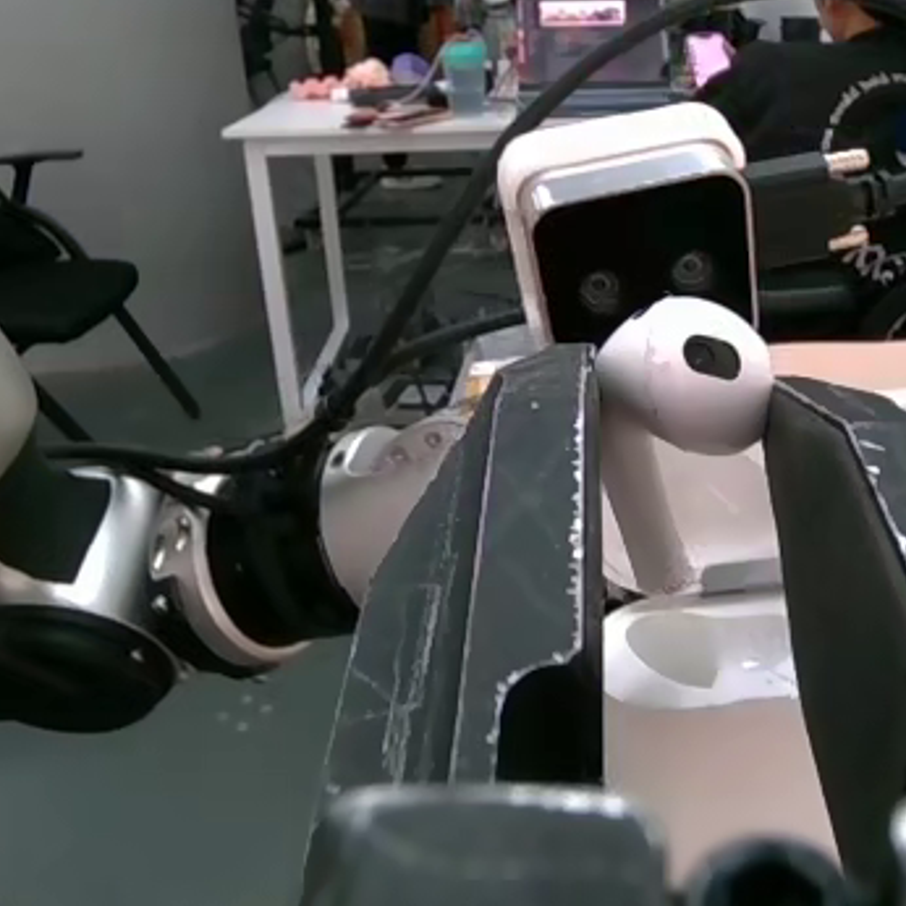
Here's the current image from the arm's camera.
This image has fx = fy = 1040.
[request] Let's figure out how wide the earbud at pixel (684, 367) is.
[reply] 1.7 cm
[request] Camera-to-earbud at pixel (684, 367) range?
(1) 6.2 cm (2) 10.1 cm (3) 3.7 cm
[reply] 2
